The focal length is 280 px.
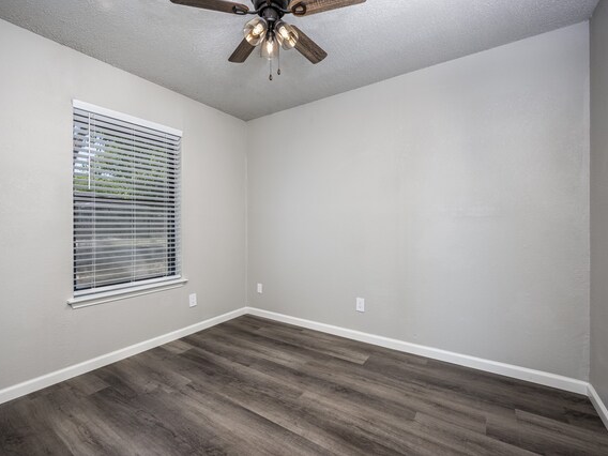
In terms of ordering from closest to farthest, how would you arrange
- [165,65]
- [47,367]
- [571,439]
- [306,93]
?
[571,439]
[47,367]
[165,65]
[306,93]

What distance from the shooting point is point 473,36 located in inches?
80.4

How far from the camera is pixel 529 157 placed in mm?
2067

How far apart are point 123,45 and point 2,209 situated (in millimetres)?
1449

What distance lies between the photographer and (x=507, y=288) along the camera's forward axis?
7.01 ft

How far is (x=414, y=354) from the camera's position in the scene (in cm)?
249

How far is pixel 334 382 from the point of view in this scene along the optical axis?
207 centimetres

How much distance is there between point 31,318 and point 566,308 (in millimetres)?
3778

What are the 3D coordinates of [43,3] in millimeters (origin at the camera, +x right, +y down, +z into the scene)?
(-1623, -1397, 1701)

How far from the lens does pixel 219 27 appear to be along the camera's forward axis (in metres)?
1.91

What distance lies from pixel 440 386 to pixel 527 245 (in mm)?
1220

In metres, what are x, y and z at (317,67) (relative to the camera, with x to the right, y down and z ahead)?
(0.12, -1.40, 2.42)

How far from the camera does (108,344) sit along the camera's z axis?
2340mm

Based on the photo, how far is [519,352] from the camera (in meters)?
2.10

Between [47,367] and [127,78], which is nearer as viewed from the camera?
[47,367]

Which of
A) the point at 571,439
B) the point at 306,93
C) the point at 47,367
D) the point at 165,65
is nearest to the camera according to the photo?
the point at 571,439

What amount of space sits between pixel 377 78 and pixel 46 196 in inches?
115

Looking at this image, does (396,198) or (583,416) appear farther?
(396,198)

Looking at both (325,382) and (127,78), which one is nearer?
(325,382)

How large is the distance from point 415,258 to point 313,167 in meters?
1.45

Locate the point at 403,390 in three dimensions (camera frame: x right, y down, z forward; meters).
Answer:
(0.70, 1.15, 1.97)

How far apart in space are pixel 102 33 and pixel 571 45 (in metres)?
3.30

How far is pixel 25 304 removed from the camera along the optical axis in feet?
6.29
